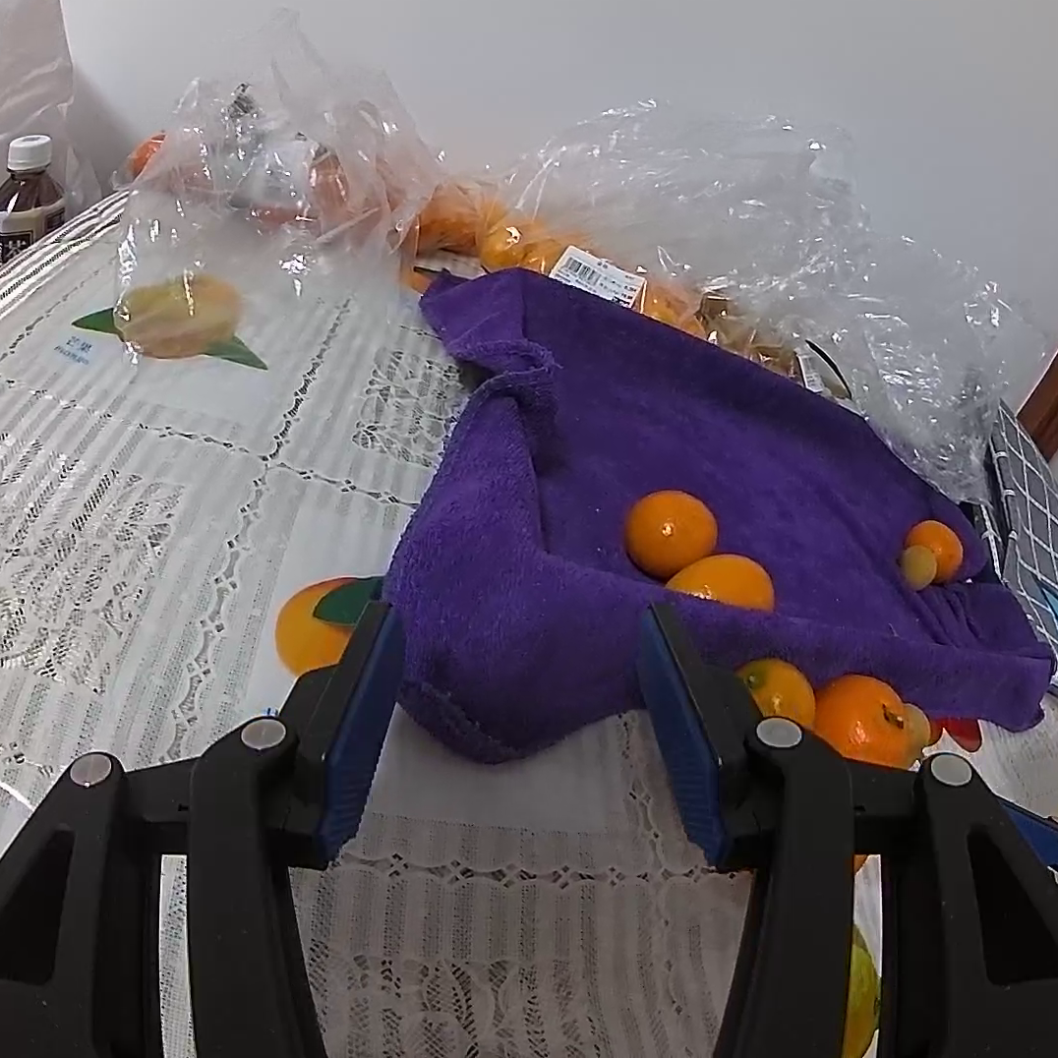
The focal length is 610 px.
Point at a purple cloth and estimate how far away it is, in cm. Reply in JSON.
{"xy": [521, 599], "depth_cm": 15.0}
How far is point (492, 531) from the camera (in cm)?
16.0
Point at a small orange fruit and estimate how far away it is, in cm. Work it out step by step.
Location: (669, 528)
Opposite edges: (629, 554), (707, 507)
Apparent size = √((707 - 629)² + (554 - 507)²) = 91 px
Actual size ≈ 3.3 cm
Distance from the camera = focal length × actual size / apparent size = 610 × 3.3 / 91 = 22.1 cm
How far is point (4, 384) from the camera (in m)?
0.16
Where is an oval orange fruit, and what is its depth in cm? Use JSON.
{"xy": [936, 537], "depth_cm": 29.6}
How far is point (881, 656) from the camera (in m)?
0.18
